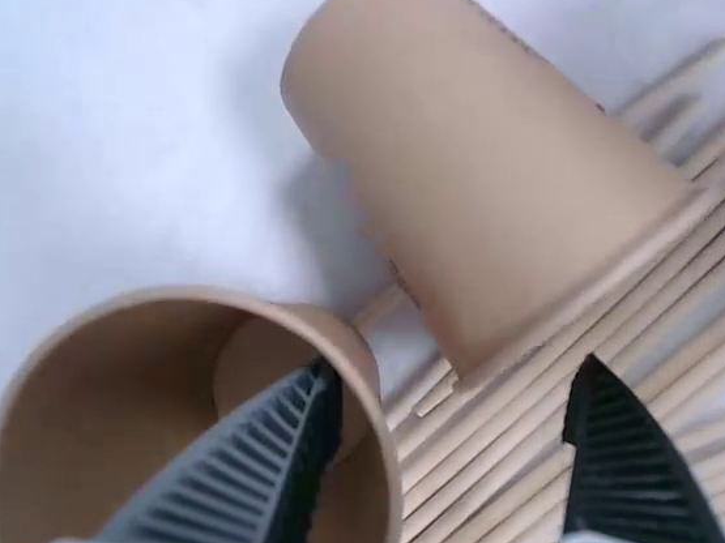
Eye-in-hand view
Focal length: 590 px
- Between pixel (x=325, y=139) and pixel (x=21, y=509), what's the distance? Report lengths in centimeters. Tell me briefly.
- Straight-line distance, pixel (x=325, y=139) to pixel (x=21, y=509): 10.8 cm.
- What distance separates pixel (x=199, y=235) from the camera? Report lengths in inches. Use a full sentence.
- The camera is separated from pixel (x=199, y=235) by 7.8 in.
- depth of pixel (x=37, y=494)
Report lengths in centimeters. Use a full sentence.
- Measured from the camera, pixel (x=37, y=494) is 13.5 cm away.
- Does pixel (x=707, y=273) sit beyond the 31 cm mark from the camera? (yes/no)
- no
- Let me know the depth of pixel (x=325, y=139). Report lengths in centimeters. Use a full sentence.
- Measured from the camera, pixel (x=325, y=139) is 14.4 cm away.
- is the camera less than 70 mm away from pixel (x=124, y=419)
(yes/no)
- no
